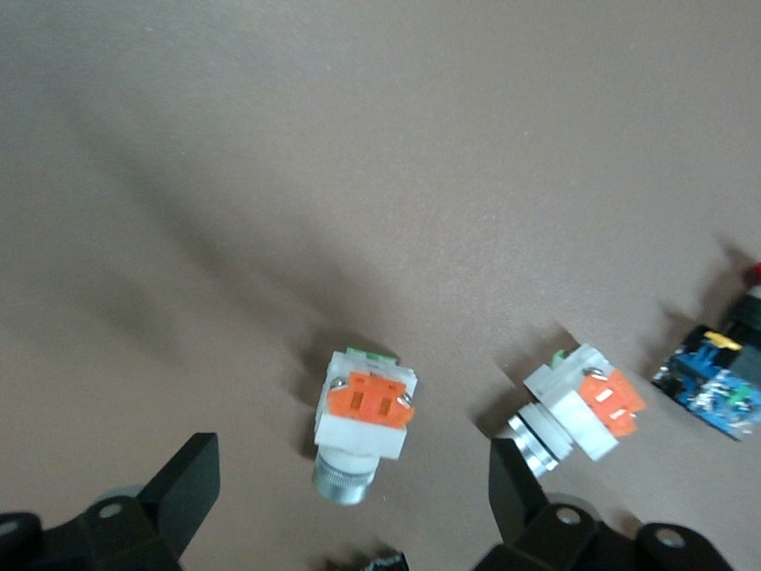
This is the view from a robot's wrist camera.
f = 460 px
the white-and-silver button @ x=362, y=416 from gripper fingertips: 0.025 m
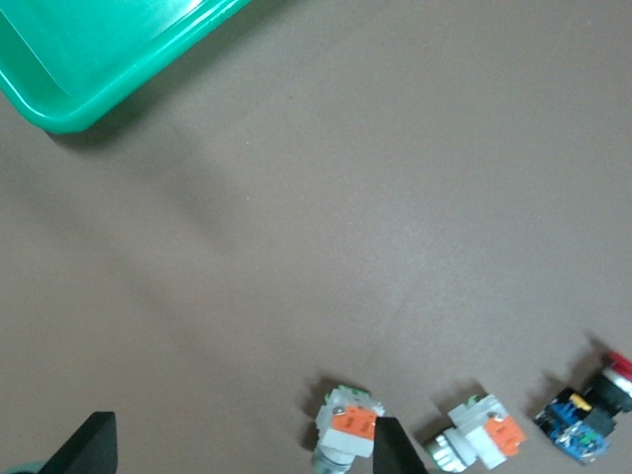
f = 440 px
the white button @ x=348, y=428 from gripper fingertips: 0.150 m
